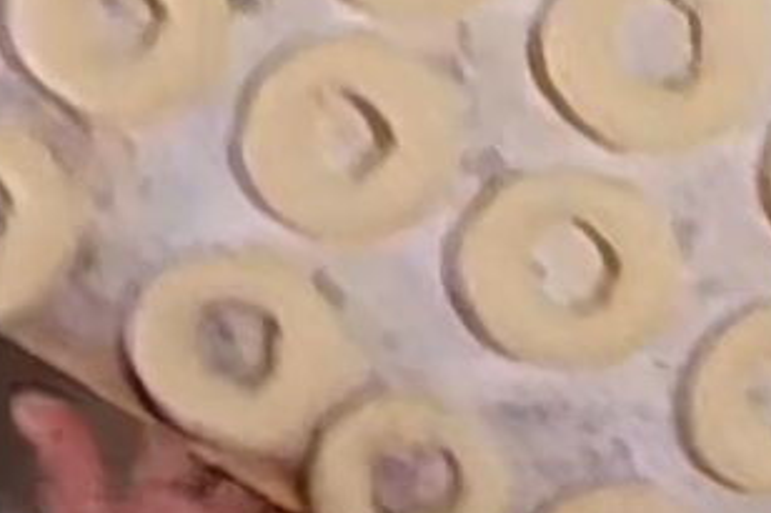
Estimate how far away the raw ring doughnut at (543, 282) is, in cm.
62.2
